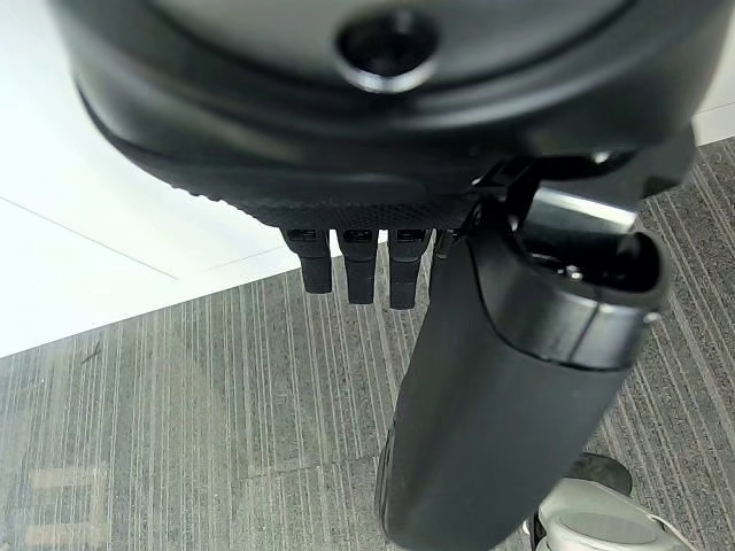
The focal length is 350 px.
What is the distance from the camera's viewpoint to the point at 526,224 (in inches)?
2.39

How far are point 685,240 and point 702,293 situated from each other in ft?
0.274

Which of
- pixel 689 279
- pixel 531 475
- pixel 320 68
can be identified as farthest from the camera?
pixel 689 279

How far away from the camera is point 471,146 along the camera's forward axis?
5.3 cm

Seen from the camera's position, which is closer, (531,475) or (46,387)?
(531,475)

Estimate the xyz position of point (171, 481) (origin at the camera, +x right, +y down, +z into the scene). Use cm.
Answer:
(-37.7, 33.9, 62.1)

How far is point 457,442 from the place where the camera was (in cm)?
7.6

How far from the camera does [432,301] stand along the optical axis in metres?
0.079

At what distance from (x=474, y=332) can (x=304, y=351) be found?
0.579 meters

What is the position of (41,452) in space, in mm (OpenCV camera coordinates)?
(-703, 333, 708)

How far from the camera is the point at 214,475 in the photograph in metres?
0.603

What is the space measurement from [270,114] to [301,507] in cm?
64.0

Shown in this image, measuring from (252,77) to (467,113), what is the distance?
31 mm

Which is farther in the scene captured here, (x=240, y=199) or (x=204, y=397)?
(x=204, y=397)

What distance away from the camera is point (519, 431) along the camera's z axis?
6.9 centimetres

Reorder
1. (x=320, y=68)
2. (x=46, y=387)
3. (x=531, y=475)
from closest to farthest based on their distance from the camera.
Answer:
(x=320, y=68) < (x=531, y=475) < (x=46, y=387)

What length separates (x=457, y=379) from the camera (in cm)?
7.1

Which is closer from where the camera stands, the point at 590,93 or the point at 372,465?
the point at 590,93

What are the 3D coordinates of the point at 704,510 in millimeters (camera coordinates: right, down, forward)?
(434, 297, 464)

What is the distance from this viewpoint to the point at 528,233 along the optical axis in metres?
0.062

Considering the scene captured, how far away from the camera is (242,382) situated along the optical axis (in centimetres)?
62.8

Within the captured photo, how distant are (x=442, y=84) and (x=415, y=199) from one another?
0.070ft

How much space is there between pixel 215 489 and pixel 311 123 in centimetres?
71.3
